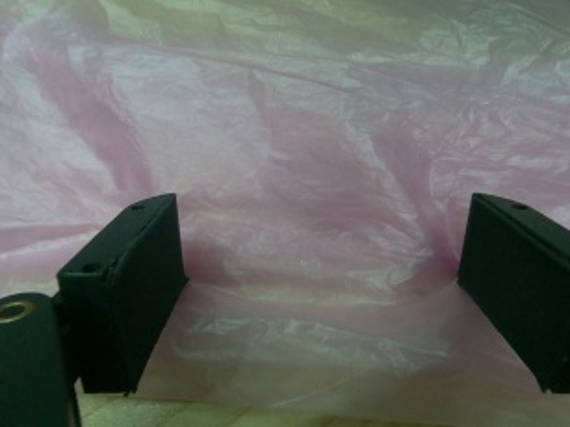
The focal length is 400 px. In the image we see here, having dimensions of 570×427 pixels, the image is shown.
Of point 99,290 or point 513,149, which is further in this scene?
point 513,149

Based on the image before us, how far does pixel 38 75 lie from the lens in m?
0.155

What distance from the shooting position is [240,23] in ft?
0.533

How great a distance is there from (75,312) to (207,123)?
0.084 meters

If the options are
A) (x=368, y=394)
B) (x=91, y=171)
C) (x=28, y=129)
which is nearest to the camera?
(x=368, y=394)

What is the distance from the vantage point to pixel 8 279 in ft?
0.329

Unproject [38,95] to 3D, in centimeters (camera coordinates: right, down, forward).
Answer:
(-9.2, -4.4, 15.1)

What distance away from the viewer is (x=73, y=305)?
6.7 centimetres

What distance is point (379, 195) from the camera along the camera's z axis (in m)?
0.111

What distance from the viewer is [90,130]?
141mm

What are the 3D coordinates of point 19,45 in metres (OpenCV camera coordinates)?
(-0.106, -0.067, 0.161)

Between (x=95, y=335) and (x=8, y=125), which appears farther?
(x=8, y=125)

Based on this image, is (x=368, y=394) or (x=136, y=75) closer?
(x=368, y=394)

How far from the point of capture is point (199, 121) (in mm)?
136

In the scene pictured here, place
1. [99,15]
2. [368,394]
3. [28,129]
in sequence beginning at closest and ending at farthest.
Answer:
[368,394]
[28,129]
[99,15]

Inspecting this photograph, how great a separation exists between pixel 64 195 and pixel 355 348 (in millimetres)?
104

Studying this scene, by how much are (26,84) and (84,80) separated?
23 millimetres

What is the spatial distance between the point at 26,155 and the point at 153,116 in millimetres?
49

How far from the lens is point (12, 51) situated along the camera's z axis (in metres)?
0.161

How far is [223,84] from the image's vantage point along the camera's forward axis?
5.82 inches

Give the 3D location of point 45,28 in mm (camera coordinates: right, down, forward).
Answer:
(-98, -76, 165)

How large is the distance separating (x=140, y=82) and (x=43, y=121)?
3.7 centimetres

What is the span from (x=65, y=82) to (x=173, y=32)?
4.6cm
